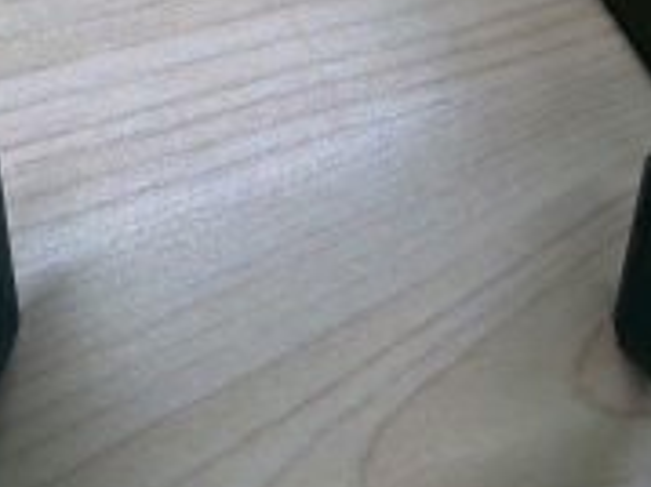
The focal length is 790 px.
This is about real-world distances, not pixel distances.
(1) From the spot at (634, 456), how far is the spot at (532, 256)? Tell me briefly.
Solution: It's about 28 mm.
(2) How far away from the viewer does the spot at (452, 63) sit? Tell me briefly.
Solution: That's 120 mm.
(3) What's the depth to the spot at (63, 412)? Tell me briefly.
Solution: Approximately 95 mm.
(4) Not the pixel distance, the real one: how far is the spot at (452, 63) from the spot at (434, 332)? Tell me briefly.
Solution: Roughly 42 mm.
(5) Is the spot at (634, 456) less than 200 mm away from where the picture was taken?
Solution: yes
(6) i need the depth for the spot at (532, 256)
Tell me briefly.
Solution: Maybe 109 mm.
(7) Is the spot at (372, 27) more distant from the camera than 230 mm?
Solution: no
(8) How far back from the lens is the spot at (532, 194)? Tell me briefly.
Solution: It's roughly 113 mm from the lens.
